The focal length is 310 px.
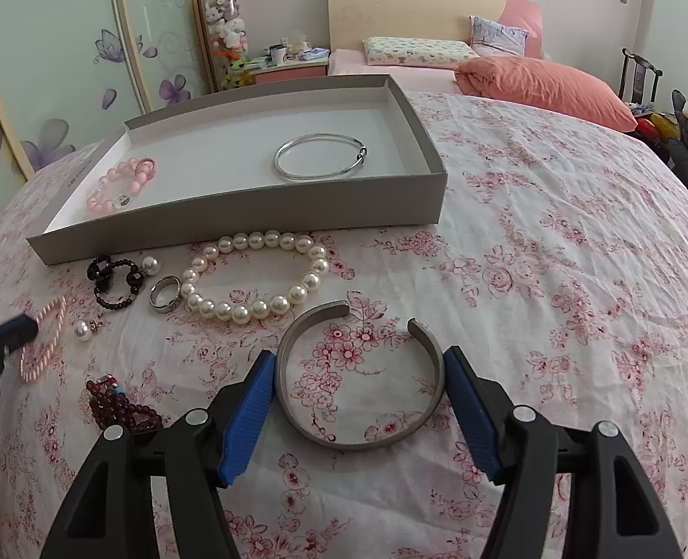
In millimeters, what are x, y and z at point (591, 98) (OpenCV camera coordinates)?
(916, -682, 720)

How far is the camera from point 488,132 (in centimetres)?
25.1

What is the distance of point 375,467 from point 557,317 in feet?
0.368

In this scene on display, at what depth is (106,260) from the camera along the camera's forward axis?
0.565 ft

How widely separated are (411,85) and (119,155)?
48.92 inches

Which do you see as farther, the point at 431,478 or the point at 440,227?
the point at 440,227

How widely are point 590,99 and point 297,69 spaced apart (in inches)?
60.83

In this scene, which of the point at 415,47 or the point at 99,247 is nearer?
the point at 99,247

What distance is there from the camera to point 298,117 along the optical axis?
10.76 inches

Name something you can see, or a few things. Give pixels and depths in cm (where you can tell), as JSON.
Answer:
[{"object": "black bead bracelet", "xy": [114, 282]}, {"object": "open silver cuff bangle", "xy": [362, 387]}, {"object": "dark red bead string", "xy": [121, 407]}, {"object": "silver ring", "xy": [165, 294]}, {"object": "pink bead bracelet", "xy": [121, 186]}, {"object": "grey tray", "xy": [241, 211], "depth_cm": 15.5}]

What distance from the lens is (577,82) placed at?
735 millimetres

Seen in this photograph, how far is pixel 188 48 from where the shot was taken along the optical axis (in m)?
1.367

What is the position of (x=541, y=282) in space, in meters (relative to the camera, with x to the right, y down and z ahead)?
(0.106, 0.002, 0.142)

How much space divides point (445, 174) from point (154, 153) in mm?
295

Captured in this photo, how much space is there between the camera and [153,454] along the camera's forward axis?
0.206ft

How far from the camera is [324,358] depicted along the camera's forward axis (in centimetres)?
12.7

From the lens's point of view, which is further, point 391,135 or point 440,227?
point 391,135

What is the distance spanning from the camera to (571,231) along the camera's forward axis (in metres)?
0.165
